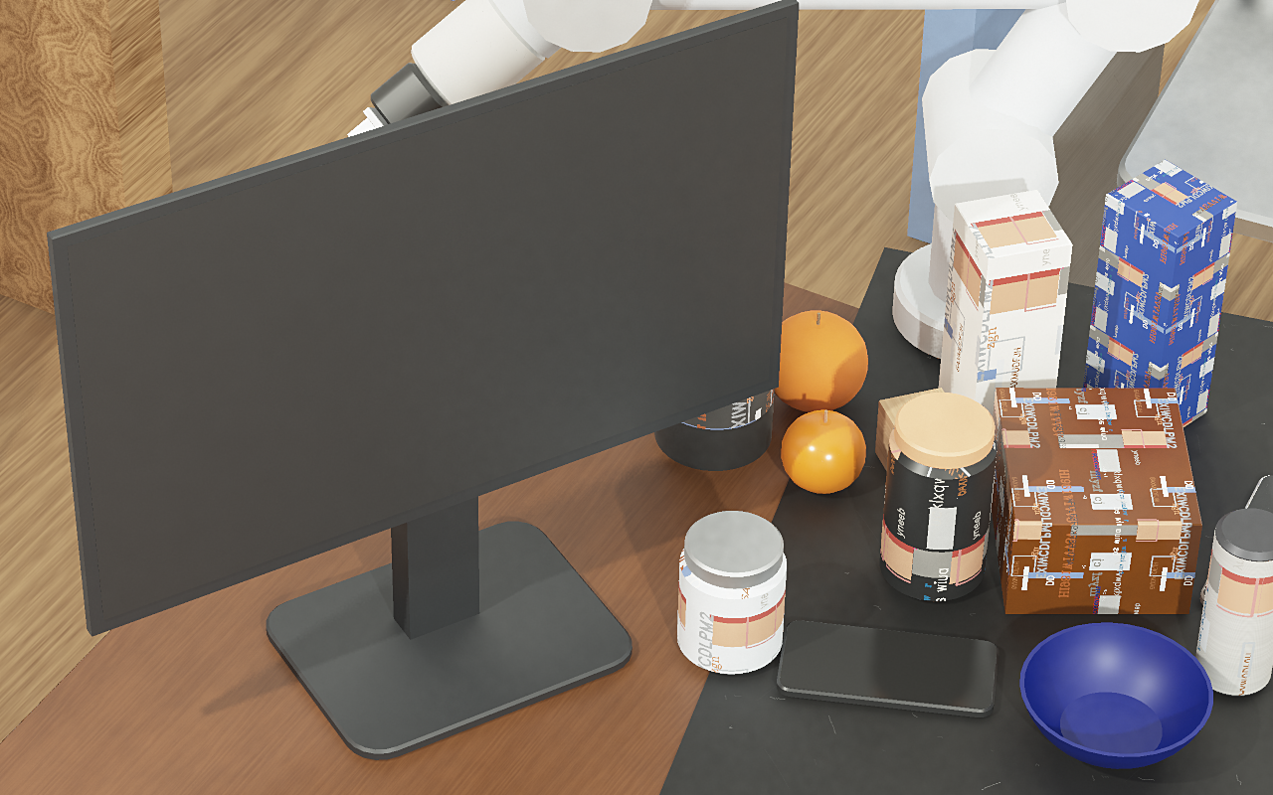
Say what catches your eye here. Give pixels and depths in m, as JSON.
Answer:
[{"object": "phone", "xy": [888, 669], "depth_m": 2.644}, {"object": "jar", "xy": [938, 497], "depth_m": 2.640}]

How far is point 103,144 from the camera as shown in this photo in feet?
13.869

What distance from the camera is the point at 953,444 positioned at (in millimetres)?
2627

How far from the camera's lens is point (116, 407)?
2.378 metres

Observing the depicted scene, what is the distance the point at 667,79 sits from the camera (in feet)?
8.079

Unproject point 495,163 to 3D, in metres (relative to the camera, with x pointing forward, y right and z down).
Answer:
(2.426, -0.090, -0.149)

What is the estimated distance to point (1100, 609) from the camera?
2699 mm

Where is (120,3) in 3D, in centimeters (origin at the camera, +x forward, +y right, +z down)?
(411.7, -55.7, -42.6)

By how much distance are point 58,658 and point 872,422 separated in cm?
140.5

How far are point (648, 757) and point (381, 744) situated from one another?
0.595 ft

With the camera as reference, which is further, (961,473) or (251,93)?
(251,93)

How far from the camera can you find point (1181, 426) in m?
2.731

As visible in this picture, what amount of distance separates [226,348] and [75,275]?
0.134 meters

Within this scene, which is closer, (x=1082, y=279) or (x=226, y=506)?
(x=226, y=506)

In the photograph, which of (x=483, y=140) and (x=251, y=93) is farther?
(x=251, y=93)

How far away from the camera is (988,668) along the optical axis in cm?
264.6

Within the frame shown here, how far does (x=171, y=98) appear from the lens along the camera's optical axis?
4784 mm

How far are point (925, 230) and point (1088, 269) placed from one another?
327mm
